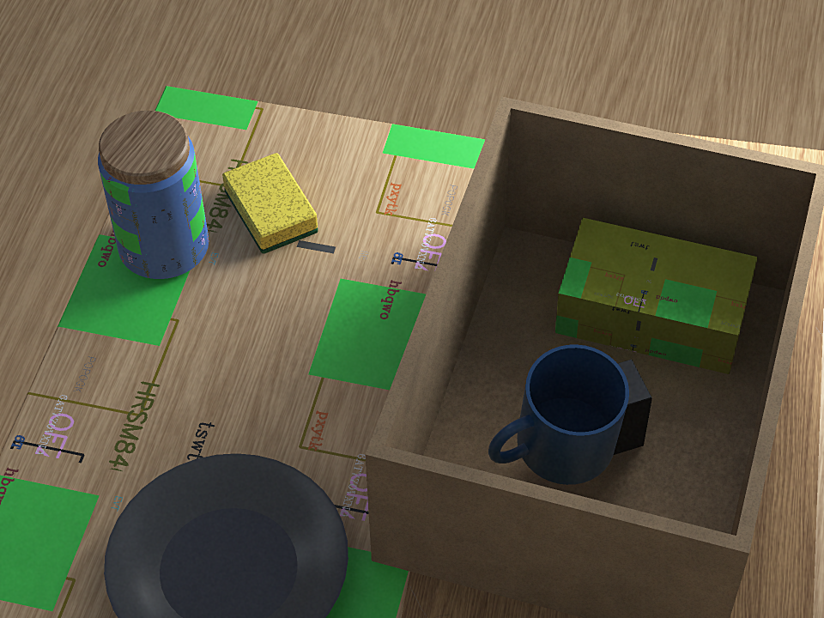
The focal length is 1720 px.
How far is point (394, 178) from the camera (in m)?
1.73
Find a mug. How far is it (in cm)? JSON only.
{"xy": [572, 404], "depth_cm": 145.6}
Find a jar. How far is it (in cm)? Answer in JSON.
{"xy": [153, 194], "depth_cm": 154.8}
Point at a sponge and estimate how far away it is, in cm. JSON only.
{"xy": [270, 202], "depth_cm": 167.3}
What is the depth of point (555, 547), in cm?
135.2
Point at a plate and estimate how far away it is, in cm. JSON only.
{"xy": [227, 544], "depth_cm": 147.2}
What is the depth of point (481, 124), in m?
3.02
